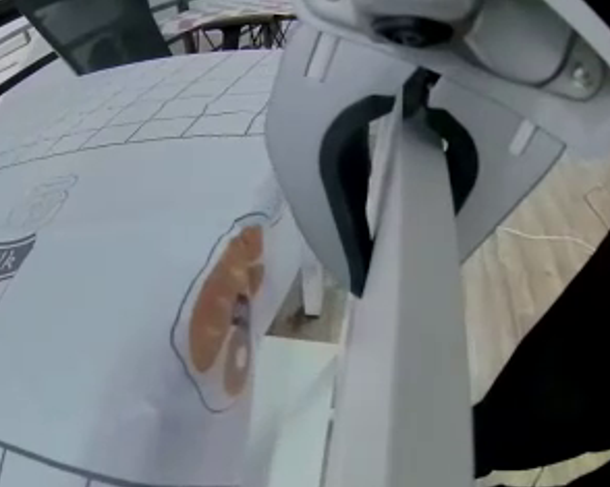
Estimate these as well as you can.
Of pixel (474, 117) and pixel (488, 268), the camera is farther from pixel (488, 268).
Checking pixel (202, 299) against pixel (322, 258), the farther from the camera turns out to be pixel (202, 299).
Measured in 3D, the distance from pixel (488, 268) to pixel (146, 199) is 1270 millimeters.
In this image, the depth of pixel (146, 199) is roughly 249 millimeters.
Straight-line distance, pixel (322, 258) to pixel (418, 168): 55 millimeters.
The depth of pixel (418, 168) is 121 millimeters.
From the viewpoint of this photo, pixel (333, 127) is 104 millimeters away.
